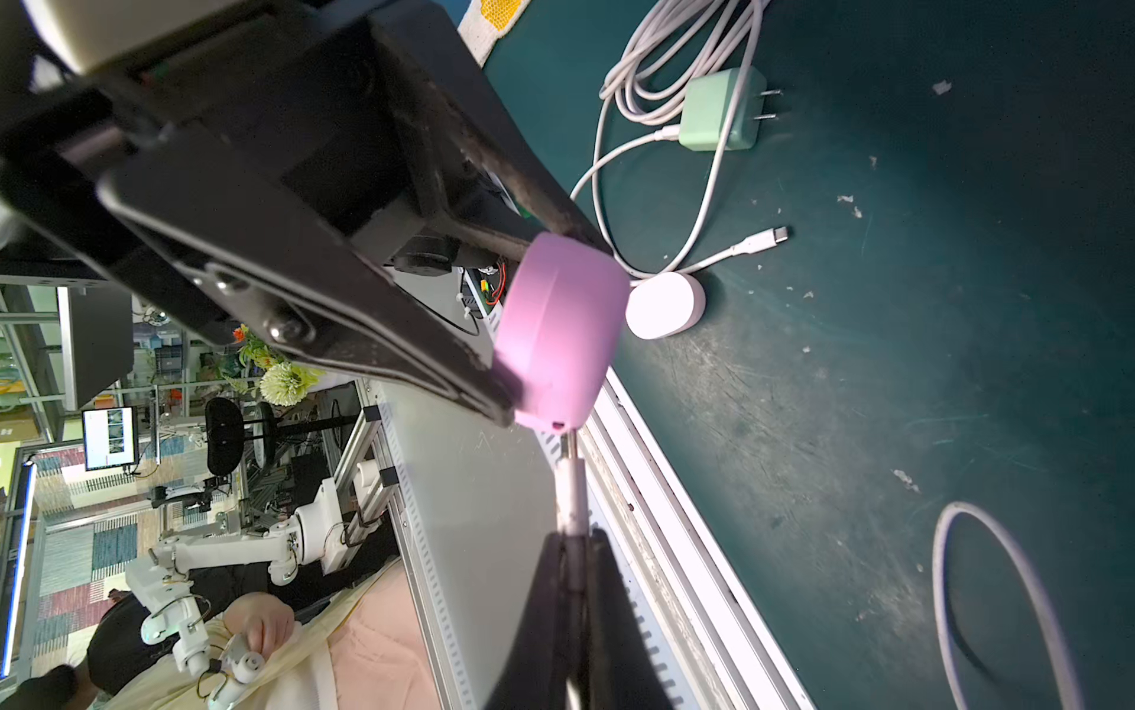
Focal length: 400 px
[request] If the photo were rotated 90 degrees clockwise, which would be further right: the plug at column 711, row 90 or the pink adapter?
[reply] the plug
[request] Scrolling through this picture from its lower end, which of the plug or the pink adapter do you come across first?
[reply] the pink adapter
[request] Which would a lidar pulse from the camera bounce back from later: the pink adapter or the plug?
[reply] the plug
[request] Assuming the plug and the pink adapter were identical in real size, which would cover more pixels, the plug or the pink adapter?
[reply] the pink adapter
